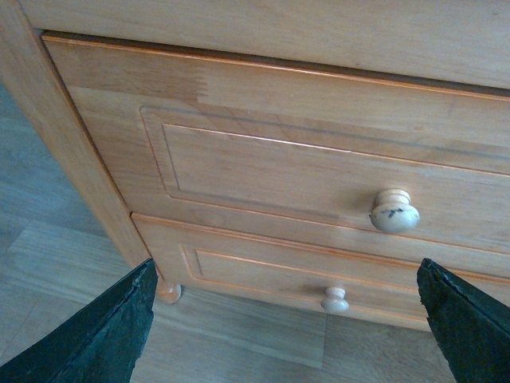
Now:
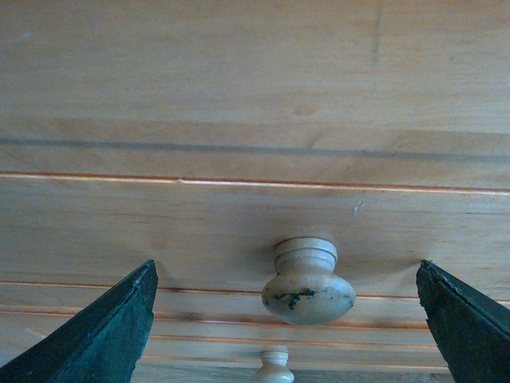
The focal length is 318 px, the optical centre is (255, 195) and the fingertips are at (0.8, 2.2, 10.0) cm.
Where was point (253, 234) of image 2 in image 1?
[371, 184]
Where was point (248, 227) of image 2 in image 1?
[370, 180]
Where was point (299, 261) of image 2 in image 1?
[391, 198]
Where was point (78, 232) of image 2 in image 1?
[280, 173]
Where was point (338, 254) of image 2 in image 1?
[409, 201]
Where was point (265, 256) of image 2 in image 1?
[370, 199]
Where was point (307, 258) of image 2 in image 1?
[396, 198]
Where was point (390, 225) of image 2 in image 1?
[440, 186]
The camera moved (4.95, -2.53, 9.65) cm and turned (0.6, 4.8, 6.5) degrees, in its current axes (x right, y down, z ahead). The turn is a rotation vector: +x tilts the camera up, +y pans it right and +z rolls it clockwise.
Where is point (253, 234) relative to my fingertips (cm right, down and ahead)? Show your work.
Same point in image 1: (371, 184)
Lens distortion: small
Without the rotation = (371, 184) rotated by (-0.6, -4.8, -6.5) degrees = (340, 176)
Disparity in x = 340 - 253 = 87 px
Pixels from centre = 340 - 255 = 85 px
Depth = (focal length * move right - pixels from centre * move ahead) / disparity = (318 * 4.95 - 85 * 9.65) / 87 = (1574.1 - 820.25) / 87 = 753.85 / 87 = 8.7 cm
Right of the camera = (x - centre x) * depth / focal length = (253 - 255) * 8.7 / 318 = -0.1 cm
Down from the camera = (y - centre y) * depth / focal length = (234 - 195) * 8.7 / 318 = 1.1 cm
Offset = (right, down, depth) - fingertips = (-0.1, 1.1, 8.7) - (0.8, 2.2, 10.0) = (-0.9, -1.1, -1.3) cm
Would the fingertips close on that exact spot? maybe
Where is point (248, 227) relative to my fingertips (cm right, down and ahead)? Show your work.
Same point in image 1: (370, 180)
Lens distortion: small
Without the rotation = (370, 180) rotated by (-0.6, -4.8, -6.5) degrees = (339, 173)
Disparity in x = 339 - 248 = 91 px
Pixels from centre = 339 - 255 = 84 px
Depth = (focal length * move right - pixels from centre * move ahead) / disparity = (318 * 4.95 - 84 * 9.65) / 91 = (1574.1 - 810.6) / 91 = 763.5 / 91 = 8.4 cm
Right of the camera = (x - centre x) * depth / focal length = (248 - 255) * 8.4 / 318 = -0.2 cm
Down from the camera = (y - centre y) * depth / focal length = (227 - 195) * 8.4 / 318 = 0.8 cm
Offset = (right, down, depth) - fingertips = (-0.2, 0.8, 8.4) - (0.8, 2.2, 10.0) = (-1.0, -1.4, -1.6) cm
Would the fingertips close on that exact spot? no
